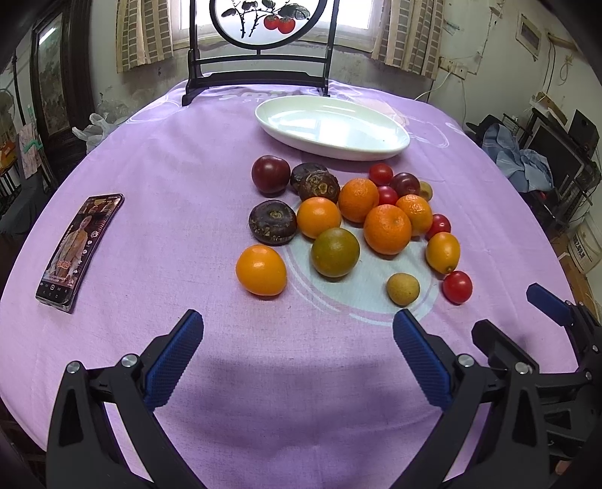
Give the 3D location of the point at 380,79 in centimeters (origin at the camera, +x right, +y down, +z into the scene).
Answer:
(43.1, -87.5, 91.0)

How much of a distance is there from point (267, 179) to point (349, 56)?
1103 mm

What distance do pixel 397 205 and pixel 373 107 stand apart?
397 mm

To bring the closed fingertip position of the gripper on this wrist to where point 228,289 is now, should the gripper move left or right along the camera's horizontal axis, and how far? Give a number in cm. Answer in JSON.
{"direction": "left", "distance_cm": 5.3}

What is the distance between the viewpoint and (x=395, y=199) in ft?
0.746

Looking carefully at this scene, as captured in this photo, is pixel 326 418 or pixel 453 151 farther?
pixel 453 151

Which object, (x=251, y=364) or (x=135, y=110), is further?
(x=135, y=110)

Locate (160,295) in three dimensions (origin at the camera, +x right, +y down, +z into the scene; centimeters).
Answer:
(-11.1, 3.9, 16.2)

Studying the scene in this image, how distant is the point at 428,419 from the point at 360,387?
2.56 inches

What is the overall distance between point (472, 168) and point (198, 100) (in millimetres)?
641

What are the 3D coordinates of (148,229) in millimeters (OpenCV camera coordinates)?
(-152, -18, 201)

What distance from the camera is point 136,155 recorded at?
0.914 feet

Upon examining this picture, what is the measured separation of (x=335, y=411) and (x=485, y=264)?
0.235 metres

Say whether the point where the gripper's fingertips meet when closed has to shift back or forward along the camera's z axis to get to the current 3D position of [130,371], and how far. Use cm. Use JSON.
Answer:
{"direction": "back", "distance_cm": 7.5}

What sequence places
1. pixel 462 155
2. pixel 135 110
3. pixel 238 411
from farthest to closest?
1. pixel 135 110
2. pixel 462 155
3. pixel 238 411

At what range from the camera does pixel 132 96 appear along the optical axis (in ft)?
2.889

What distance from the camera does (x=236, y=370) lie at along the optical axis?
13.5cm

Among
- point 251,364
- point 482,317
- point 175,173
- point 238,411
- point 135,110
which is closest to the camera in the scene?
point 238,411

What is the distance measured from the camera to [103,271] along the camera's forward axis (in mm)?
165

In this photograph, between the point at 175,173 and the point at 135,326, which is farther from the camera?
the point at 175,173

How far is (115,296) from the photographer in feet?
0.502

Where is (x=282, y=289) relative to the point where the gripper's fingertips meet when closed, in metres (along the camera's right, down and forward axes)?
(-0.011, -0.004, 0.035)

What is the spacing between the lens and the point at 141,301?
0.155 metres

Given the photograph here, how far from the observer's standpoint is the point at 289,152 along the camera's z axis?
0.300m

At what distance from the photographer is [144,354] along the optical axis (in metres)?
0.067

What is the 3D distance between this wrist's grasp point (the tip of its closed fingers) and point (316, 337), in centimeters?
4.0

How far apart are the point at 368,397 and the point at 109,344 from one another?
20.0 centimetres
